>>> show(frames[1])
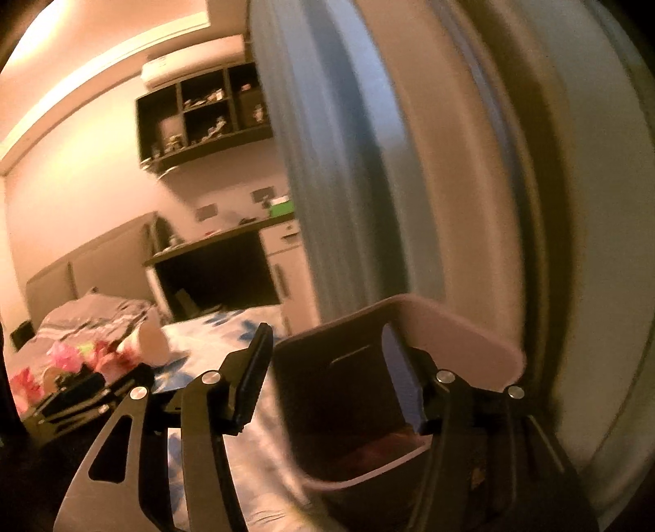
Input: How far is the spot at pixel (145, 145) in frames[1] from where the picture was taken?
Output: 50.7 in
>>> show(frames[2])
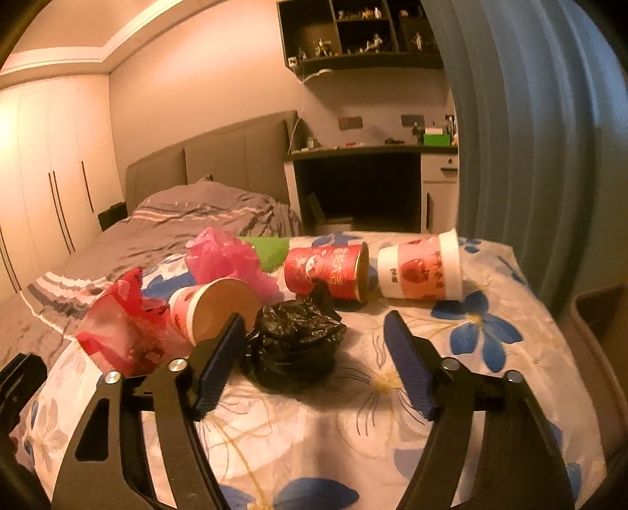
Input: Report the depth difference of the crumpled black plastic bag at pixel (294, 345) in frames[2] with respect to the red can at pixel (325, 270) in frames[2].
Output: -4.3 in
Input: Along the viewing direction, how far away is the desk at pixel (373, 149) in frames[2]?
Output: 43.3 in
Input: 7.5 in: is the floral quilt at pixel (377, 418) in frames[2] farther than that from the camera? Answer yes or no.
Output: no
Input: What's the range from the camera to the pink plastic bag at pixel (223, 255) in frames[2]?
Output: 9.3 in
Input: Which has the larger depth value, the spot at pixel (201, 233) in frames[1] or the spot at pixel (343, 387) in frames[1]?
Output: the spot at pixel (201, 233) in frames[1]
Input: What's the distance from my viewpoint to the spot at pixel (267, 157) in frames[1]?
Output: 69.3 in
